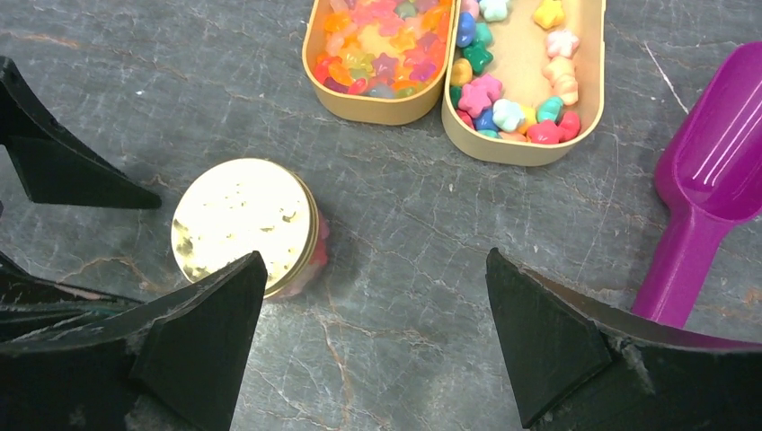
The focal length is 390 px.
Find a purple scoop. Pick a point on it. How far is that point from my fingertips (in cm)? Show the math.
Where the fingertips would meet: pixel (374, 260), depth: about 15.0 cm
Purple scoop: pixel (707, 177), depth: about 25.4 cm
Ahead = object depth - fingertip depth = 25.4 - 15.0 = 10.4 cm
Right of the fingertips: about 21.8 cm
Down from the fingertips: about -4.3 cm
Distance = sqrt(ahead^2 + right^2 + down^2) = sqrt(10.4^2 + 21.8^2 + (-4.3)^2) = 24.5 cm
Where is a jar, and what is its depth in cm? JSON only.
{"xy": [247, 210], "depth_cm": 22.0}
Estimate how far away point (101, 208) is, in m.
0.297
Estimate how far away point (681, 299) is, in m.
0.224
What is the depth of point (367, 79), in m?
0.290
